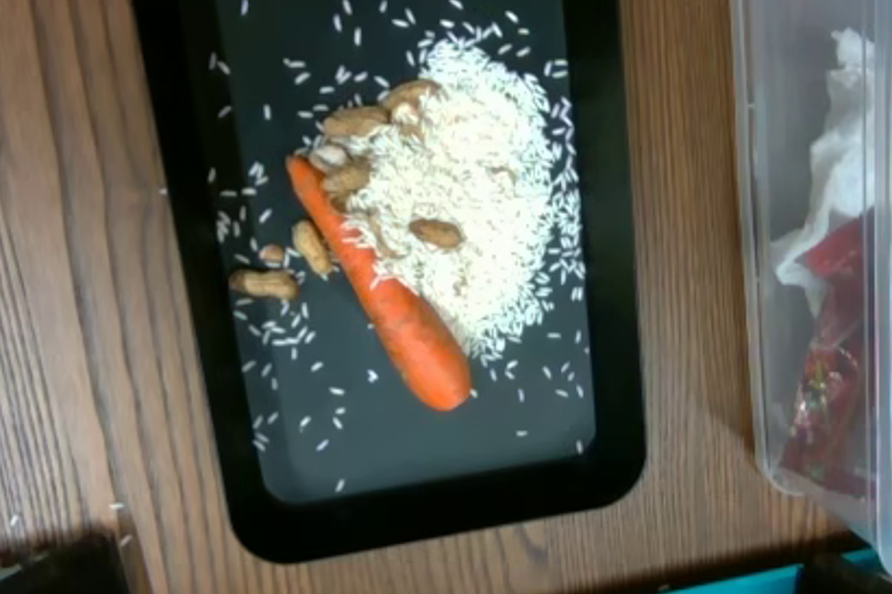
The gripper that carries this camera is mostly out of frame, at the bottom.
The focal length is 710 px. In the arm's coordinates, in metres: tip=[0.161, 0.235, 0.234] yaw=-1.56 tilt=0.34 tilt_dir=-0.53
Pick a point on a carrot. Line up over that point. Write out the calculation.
Carrot: at (425, 353)
Going straight down, the gripper lands at: (363, 320)
Gap right in the picture ≈ 0.026 m
Gap up in the picture ≈ -0.011 m
Picture right, in the arm's axes = (cos(yaw), sin(yaw)) = (cos(-1.56), sin(-1.56)) = (0.011, -1.000)
Picture up, in the arm's axes = (-sin(yaw), cos(yaw)) = (1.000, 0.011)
Move = gap right × picture right + gap up × picture up = 0.026 × (0.011, -1.000) + (-0.011) × (1.000, 0.011) = (-0.011, -0.026) m
Goal = tip + move = (0.161, 0.235) + (-0.011, -0.026) = (0.150, 0.209) m
Distance to move = √((-0.011)² + (-0.026)²) = 0.028 m
Already lined up (within 0.02 m)? 0.028 ≥ 0.02, so no
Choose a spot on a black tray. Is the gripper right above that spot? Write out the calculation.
Black tray: at (536, 455)
Going straight down, the gripper lands at: (363, 320)
Gap right in the picture ≈ 0.085 m
Gap up in the picture ≈ -0.070 m
Picture right, in the arm's axes = (cos(yaw), sin(yaw)) = (cos(-1.56), sin(-1.56)) = (0.011, -1.000)
Picture up, in the arm's axes = (-sin(yaw), cos(yaw)) = (1.000, 0.011)
Move = gap right × picture right + gap up × picture up = 0.085 × (0.011, -1.000) + (-0.070) × (1.000, 0.011) = (-0.069, -0.086) m
Goal = tip + move = (0.161, 0.235) + (-0.069, -0.086) = (0.092, 0.149) m
Distance to move = √((-0.069)² + (-0.086)²) = 0.110 m
Lined up (within 0.02 m)? 0.110 ≥ 0.02, so no
